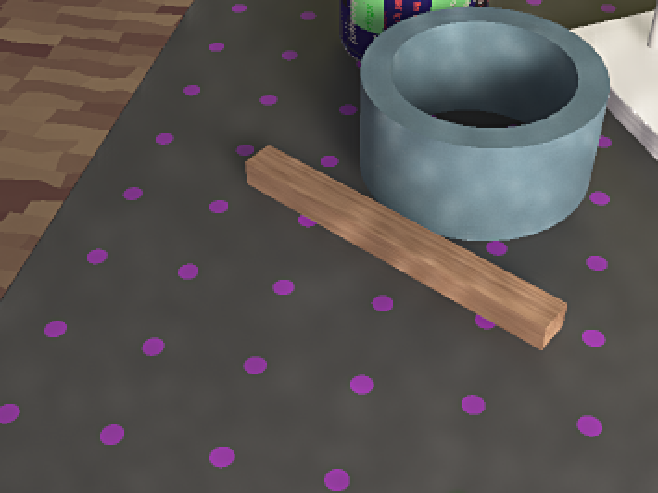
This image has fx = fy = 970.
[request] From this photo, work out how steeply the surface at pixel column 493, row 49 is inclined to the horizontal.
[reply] 90°
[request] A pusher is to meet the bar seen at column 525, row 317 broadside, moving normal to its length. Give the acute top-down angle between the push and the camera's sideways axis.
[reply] 49°
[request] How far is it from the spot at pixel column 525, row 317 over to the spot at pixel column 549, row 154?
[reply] 0.064 m
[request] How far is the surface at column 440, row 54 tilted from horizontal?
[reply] 90°
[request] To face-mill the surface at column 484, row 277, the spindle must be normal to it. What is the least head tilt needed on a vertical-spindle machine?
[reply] 0°
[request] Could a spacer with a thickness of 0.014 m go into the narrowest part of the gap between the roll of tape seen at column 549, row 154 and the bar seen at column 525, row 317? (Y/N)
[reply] N
